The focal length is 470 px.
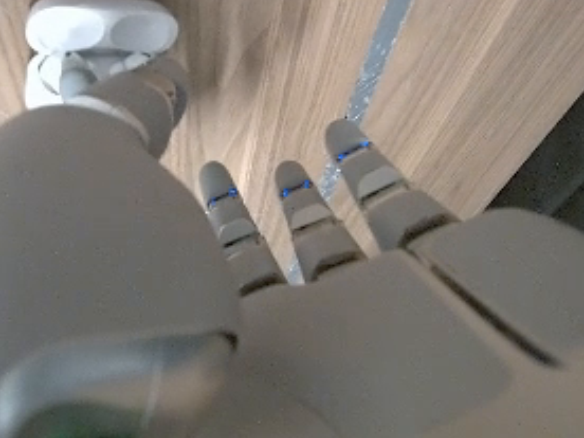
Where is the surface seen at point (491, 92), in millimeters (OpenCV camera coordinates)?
(146, -91, 397)

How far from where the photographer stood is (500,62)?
14.54 inches

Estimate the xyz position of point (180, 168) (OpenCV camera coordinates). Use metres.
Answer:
(-0.067, -0.028, 0.271)

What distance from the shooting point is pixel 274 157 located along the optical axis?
313 millimetres

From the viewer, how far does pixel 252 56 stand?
0.235 m

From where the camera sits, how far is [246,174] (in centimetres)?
31.2

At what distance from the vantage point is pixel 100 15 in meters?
0.153

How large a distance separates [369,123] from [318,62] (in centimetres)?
8.7

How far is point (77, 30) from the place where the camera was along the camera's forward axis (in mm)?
153

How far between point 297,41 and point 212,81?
0.048 meters

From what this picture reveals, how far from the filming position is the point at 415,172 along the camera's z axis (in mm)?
445

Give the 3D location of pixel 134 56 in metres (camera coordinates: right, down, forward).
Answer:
(-0.056, -0.054, 0.157)

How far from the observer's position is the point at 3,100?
0.175 metres

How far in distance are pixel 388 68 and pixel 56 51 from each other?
20.9 cm

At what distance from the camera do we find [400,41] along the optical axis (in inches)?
11.40
